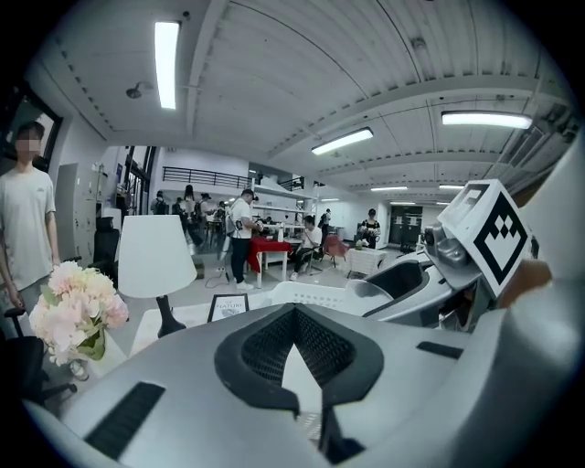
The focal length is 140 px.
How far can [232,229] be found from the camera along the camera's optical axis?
76.98 inches

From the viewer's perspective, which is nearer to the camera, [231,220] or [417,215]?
[231,220]

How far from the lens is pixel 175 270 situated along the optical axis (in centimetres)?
25.4

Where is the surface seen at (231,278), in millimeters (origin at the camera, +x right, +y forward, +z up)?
(-1103, 2351, -762)

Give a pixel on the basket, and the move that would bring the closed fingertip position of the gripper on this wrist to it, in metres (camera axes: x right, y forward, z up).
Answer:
[311, 291], offset (0.037, 0.203, -0.076)

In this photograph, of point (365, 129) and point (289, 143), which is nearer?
point (365, 129)

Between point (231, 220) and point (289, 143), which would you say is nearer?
point (231, 220)

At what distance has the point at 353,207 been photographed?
15.487 feet

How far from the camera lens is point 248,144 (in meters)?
2.797

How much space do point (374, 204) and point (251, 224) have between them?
4543mm

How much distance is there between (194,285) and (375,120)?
155.59 inches

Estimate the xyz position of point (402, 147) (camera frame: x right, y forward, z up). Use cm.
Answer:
(228.2, 211.0, 184.6)

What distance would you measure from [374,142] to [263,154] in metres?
2.562

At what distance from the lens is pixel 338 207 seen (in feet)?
16.011

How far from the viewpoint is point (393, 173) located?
333.2 cm

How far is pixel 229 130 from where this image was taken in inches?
86.38

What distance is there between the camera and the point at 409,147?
2.024 metres

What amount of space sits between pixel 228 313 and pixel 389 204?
20.169ft
